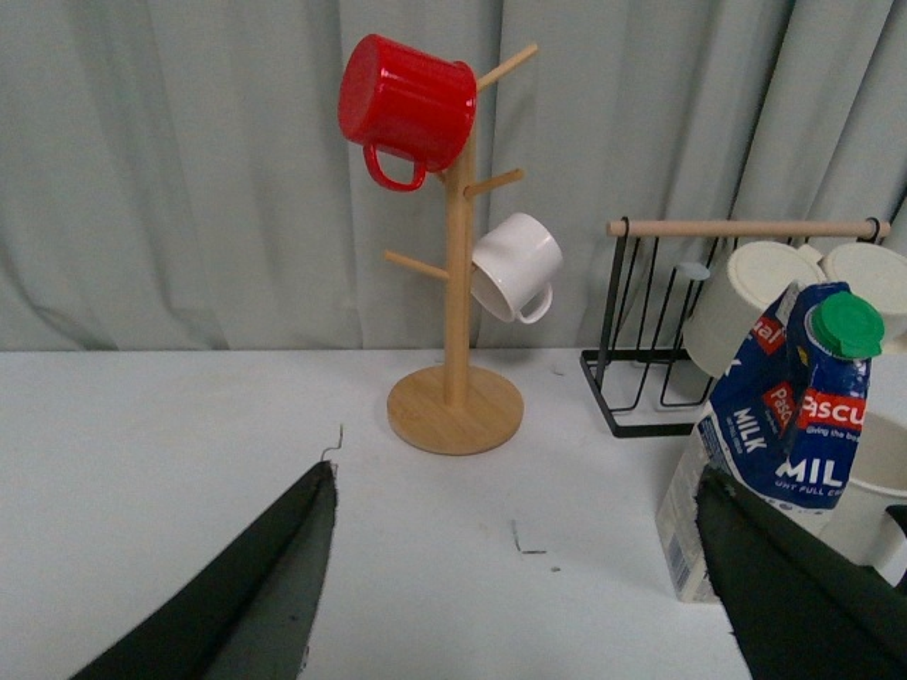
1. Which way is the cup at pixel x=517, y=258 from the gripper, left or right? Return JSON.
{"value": "right"}
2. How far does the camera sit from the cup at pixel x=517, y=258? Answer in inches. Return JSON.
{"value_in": 18.0}
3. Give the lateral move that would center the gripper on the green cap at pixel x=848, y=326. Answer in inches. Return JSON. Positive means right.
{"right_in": 7.0}
